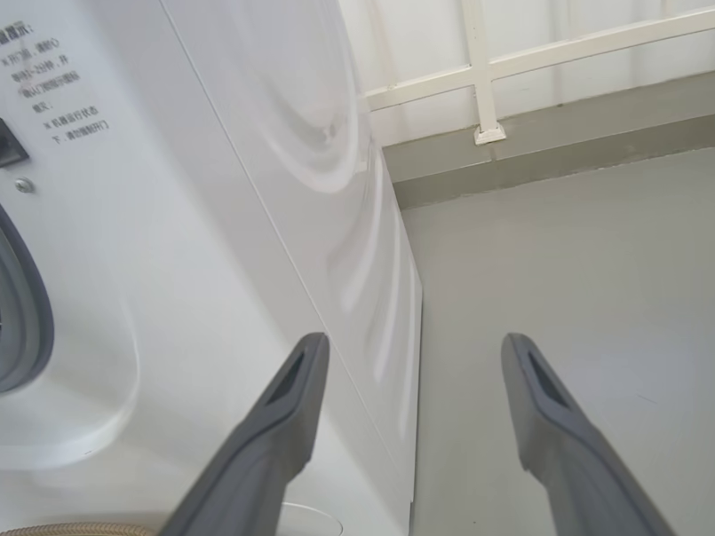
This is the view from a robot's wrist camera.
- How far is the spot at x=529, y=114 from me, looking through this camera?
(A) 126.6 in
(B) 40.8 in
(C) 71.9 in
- B
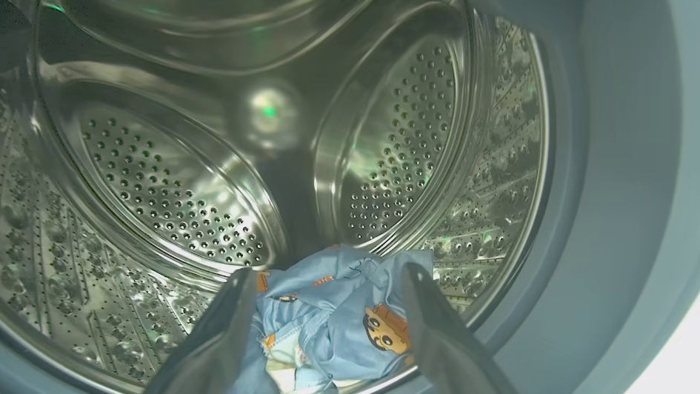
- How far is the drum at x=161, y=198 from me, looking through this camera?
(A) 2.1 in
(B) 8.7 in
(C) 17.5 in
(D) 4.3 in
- C
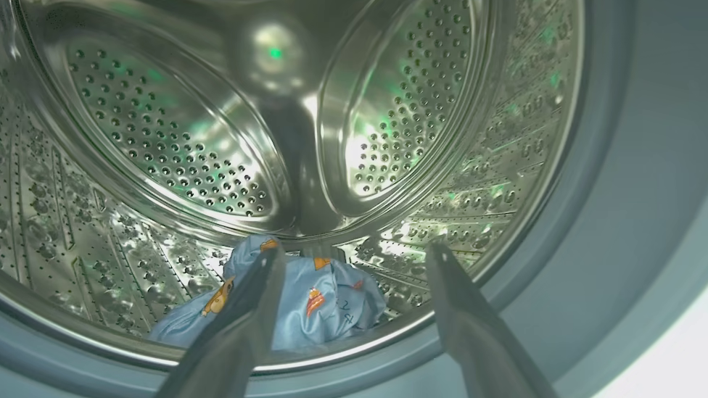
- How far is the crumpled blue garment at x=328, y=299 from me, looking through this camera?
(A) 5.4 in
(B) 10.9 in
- B
